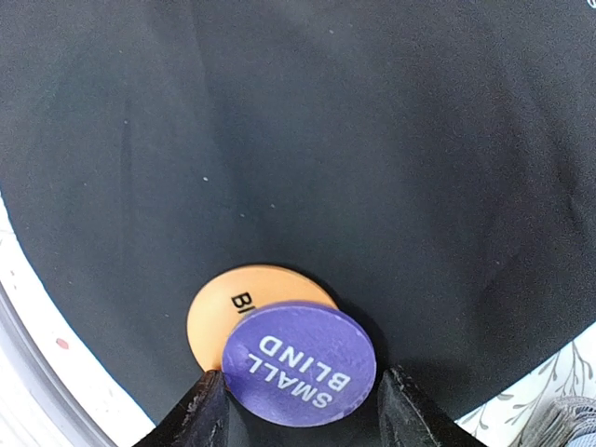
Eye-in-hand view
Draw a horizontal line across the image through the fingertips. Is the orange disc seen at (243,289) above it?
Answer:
Yes.
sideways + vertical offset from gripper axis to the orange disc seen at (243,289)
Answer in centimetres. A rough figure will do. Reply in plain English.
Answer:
Go 2cm to the left and 3cm up.
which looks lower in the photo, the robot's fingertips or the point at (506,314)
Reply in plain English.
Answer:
The robot's fingertips are lower in the photo.
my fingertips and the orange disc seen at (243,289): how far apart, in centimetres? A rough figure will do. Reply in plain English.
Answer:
About 4cm straight-line.
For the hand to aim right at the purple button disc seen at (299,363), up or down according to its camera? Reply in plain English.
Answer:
Move the hand up.
